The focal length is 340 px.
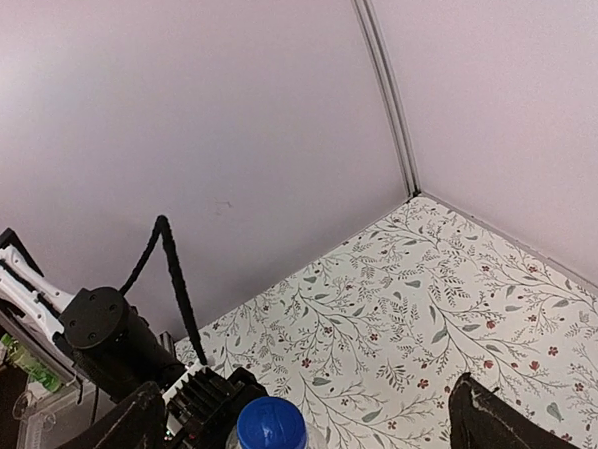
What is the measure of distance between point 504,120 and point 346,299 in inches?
17.54

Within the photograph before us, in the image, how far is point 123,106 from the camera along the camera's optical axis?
0.545m

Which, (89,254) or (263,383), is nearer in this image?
(263,383)

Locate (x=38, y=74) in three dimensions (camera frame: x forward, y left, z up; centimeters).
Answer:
(44.8, 46.9, 27.0)

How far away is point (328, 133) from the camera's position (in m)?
0.736

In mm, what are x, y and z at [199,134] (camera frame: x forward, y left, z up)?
(626, 192, 174)

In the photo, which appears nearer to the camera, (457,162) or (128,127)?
(128,127)

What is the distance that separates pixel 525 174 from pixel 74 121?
81.7cm

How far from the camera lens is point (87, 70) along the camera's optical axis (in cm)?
48.9

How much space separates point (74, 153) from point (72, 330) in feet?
1.529

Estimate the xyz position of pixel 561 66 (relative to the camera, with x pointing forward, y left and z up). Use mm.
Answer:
(338, -361, 219)

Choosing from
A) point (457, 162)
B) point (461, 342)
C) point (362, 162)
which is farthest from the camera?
point (362, 162)

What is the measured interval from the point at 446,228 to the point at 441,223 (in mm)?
20

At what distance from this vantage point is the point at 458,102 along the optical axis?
0.574 metres

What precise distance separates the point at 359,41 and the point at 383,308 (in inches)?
22.18

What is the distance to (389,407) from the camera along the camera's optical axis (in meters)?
0.444

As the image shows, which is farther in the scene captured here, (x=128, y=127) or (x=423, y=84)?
(x=423, y=84)

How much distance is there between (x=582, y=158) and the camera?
0.378 meters

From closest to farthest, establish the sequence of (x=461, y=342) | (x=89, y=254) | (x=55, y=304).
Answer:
1. (x=55, y=304)
2. (x=461, y=342)
3. (x=89, y=254)

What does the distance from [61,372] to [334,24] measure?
3.405 feet

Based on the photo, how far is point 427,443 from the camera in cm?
37.8

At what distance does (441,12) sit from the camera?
1.568ft

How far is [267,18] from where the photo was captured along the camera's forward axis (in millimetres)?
582
